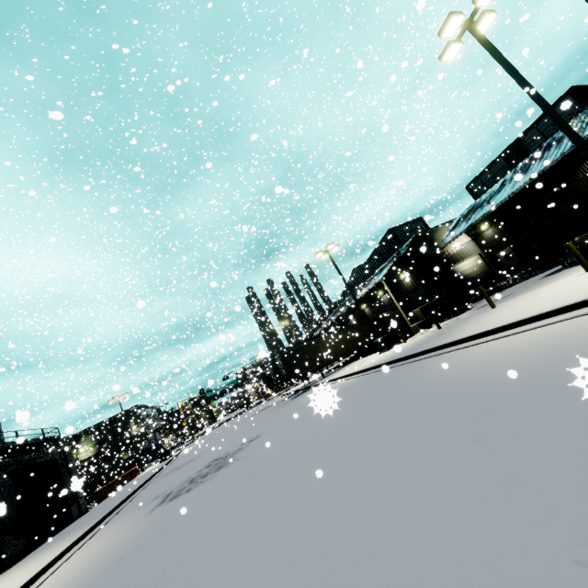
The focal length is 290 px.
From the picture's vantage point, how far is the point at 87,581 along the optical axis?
6773 millimetres

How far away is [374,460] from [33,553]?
65.4 ft

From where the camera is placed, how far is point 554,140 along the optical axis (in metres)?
20.4

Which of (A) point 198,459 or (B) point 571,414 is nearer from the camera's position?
(B) point 571,414

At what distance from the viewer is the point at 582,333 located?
18.8 feet

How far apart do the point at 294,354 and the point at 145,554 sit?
23.8m

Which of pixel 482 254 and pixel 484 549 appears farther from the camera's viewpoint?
pixel 482 254

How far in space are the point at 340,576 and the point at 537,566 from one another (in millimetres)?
1699

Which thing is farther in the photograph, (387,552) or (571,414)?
(571,414)

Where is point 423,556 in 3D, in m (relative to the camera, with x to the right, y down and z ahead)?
(1.12, 2.27, 2.54)

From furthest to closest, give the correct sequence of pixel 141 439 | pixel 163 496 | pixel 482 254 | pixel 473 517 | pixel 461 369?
pixel 141 439 > pixel 482 254 > pixel 163 496 > pixel 461 369 > pixel 473 517

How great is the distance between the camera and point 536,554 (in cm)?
205

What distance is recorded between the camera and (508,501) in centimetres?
264

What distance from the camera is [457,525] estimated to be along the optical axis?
2.68m

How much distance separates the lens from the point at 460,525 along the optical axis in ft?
8.69

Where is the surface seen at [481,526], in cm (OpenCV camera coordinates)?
(161, 200, 252)

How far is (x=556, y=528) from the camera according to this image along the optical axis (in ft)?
7.07

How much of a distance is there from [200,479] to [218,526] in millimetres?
7415

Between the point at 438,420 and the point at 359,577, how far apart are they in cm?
326

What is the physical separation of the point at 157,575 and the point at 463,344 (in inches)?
411

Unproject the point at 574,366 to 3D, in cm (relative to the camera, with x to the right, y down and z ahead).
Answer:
(434, 111, 454)

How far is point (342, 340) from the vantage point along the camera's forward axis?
31703 mm

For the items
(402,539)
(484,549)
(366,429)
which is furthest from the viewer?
(366,429)
